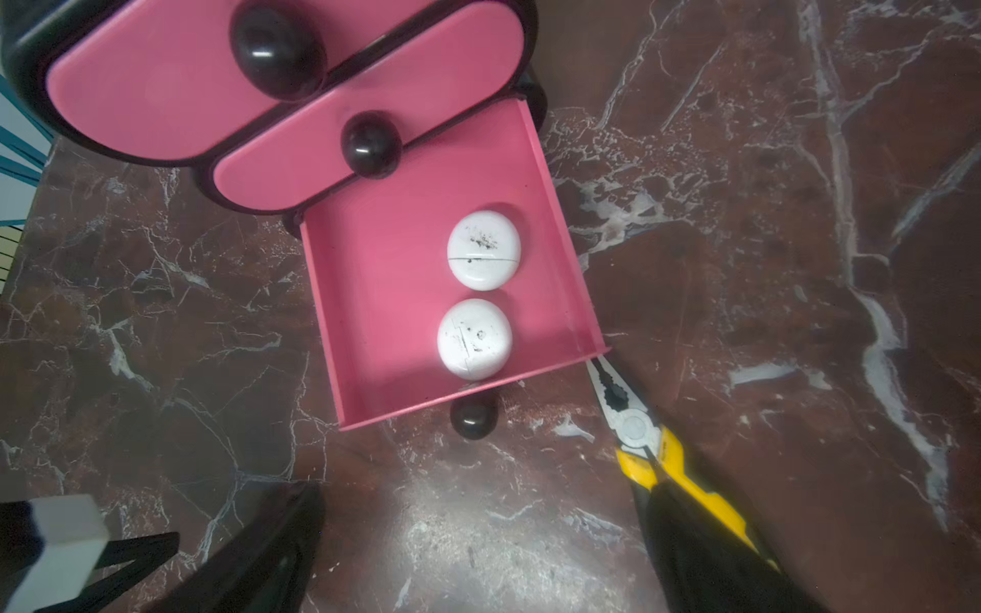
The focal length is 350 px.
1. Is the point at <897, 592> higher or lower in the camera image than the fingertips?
The point at <897, 592> is lower in the camera image.
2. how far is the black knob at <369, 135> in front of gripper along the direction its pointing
Estimated 12.3 centimetres.
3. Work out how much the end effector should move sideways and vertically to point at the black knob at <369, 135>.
Go 5.7 centimetres to the left and 8.0 centimetres up.
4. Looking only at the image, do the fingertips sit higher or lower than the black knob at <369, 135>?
In the image, the fingertips appear lower than the black knob at <369, 135>.
